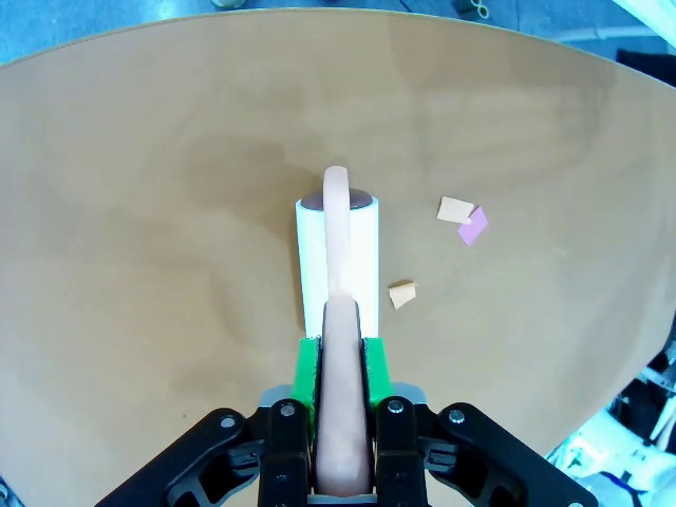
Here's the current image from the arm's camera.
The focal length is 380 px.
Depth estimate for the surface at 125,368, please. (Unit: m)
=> The z-distance from the camera to the surface at 125,368 is 0.219 m.
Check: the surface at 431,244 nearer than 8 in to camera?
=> no
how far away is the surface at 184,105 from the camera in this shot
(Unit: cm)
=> The camera is separated from the surface at 184,105 by 19.4 cm.
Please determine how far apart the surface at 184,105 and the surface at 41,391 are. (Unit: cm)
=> The real-world distance between the surface at 184,105 and the surface at 41,391 is approximately 21.4 cm.
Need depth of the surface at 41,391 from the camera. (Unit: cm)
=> Relative to the camera, the surface at 41,391 sits at a depth of 19.7 cm.
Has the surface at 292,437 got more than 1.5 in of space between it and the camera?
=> yes
